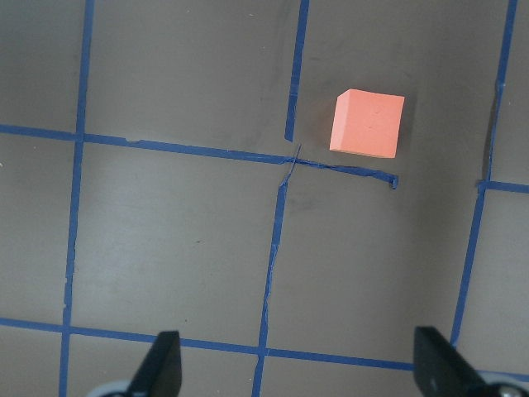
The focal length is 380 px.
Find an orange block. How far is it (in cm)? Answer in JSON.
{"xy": [366, 123], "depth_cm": 39.2}
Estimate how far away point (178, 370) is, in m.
0.14
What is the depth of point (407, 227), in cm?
46.7
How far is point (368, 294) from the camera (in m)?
0.48
